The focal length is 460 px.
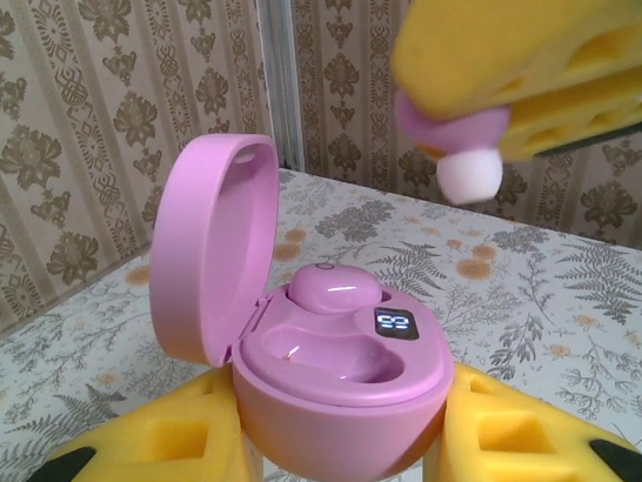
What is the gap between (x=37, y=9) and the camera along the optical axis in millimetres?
478

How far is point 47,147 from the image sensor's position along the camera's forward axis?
0.525 m

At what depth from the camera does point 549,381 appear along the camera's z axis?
0.407 metres

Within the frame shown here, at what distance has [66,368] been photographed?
0.459 metres

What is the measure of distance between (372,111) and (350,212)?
0.187m

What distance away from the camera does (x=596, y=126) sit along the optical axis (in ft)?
0.323

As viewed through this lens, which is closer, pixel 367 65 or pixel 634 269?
pixel 634 269

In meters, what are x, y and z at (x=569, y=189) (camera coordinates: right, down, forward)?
(0.350, -0.072, 0.630)

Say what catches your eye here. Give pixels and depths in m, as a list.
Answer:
- small lit display (393, 321): 0.092 m
- charging case (341, 401): 0.066 m
- lid (205, 248): 0.062 m

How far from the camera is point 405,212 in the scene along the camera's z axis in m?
0.673

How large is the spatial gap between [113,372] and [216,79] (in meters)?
0.457

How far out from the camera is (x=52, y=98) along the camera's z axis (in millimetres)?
515

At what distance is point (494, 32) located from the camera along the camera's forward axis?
0.066m

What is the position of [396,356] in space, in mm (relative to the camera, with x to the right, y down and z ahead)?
(13, 20, 79)

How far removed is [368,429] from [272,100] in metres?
0.807

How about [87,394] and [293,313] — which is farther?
[87,394]

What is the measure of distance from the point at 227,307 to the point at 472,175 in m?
0.054

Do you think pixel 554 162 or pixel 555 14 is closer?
pixel 555 14
